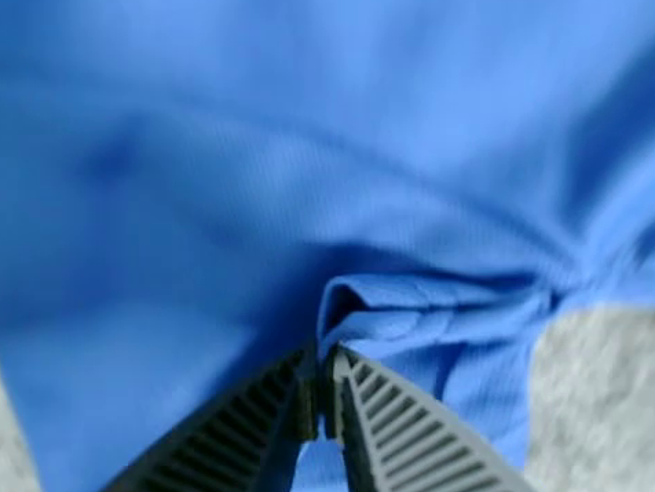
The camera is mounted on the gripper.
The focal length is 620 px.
Roughly how far is the spot at pixel (399, 346) from the spot at pixel (567, 54) in the actual scene?
7.0 centimeters.
Between the spot at pixel (110, 237) and the spot at pixel (640, 330), how far is it?
12.1 centimeters.
distance from camera to the spot at pixel (11, 72)?
12.9 centimeters.
the depth at the spot at pixel (399, 346)?
13.7 centimeters.
How far is the spot at pixel (611, 389) from where the picture was taken?
14.6 centimeters.
What's the z-distance of the spot at pixel (110, 237) from the camera?
13.8 centimeters.
